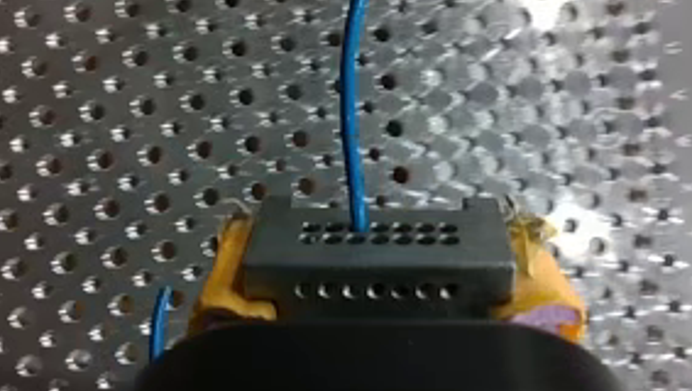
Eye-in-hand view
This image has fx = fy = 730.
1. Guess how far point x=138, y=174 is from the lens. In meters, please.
0.304
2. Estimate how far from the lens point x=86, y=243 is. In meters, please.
0.304
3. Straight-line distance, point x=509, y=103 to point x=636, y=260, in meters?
0.087
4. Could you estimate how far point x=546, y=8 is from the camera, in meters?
0.308
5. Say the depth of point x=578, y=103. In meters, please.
0.310
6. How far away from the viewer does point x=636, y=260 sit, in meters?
0.311
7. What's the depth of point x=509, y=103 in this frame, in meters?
0.309
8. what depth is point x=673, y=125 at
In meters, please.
0.311
